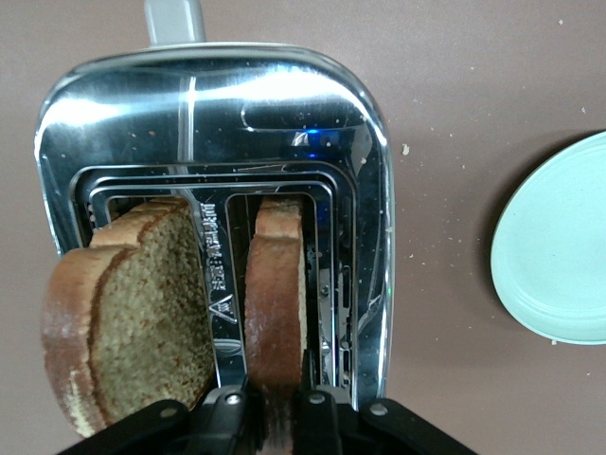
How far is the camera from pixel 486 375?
0.388m

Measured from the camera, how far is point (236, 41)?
28.9 centimetres

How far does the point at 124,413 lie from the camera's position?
0.466ft

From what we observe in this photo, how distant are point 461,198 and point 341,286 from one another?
0.212m

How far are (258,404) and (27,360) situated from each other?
431mm

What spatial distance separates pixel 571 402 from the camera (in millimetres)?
394

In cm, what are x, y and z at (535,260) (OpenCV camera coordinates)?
(20.7, 2.6, 32.9)

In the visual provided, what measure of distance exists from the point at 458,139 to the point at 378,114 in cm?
20.0

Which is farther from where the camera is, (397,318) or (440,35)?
(397,318)

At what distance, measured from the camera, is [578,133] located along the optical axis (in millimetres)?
296

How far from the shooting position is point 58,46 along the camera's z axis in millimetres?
298

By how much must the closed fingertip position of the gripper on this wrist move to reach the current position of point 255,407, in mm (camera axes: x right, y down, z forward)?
(-7, -2, -39)

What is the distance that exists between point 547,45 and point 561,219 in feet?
0.462

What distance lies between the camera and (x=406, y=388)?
1.315 feet

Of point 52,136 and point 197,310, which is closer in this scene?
point 52,136

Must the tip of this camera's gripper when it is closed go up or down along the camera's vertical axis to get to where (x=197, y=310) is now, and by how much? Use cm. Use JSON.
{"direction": "up", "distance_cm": 2.2}

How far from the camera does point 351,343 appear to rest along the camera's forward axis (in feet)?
0.546

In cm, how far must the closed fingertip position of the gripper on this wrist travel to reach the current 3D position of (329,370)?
2.4

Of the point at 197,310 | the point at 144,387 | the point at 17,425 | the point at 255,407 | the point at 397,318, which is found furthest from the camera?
the point at 17,425

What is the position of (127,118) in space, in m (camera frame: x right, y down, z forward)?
(-0.067, -0.042, 0.136)

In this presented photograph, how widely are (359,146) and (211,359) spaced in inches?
5.57

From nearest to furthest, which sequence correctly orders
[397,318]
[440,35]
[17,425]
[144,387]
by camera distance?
1. [144,387]
2. [440,35]
3. [397,318]
4. [17,425]

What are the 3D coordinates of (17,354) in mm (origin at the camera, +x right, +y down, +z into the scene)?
(-331, 141, 418)

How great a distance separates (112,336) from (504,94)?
314 mm

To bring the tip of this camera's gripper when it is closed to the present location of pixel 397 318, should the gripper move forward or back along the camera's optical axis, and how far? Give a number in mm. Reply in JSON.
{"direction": "forward", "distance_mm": 205}

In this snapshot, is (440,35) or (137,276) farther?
(440,35)

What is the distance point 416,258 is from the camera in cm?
34.5
